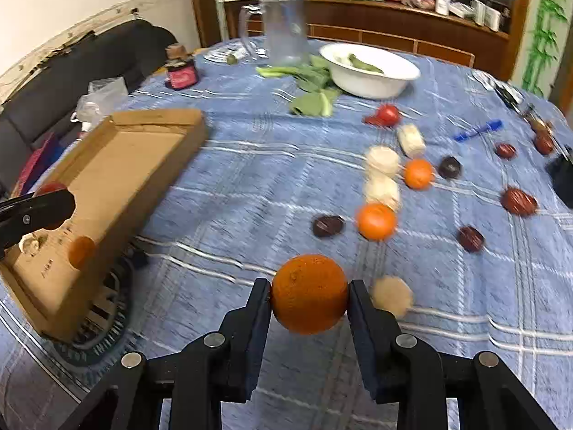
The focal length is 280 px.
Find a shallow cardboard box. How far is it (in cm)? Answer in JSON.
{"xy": [124, 165], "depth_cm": 31.4}
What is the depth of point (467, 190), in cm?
26.6
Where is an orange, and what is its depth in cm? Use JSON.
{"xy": [309, 291], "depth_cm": 10.6}
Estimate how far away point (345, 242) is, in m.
0.23
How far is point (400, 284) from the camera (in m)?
0.19
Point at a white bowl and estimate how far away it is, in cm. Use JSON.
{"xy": [367, 85], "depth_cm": 35.5}
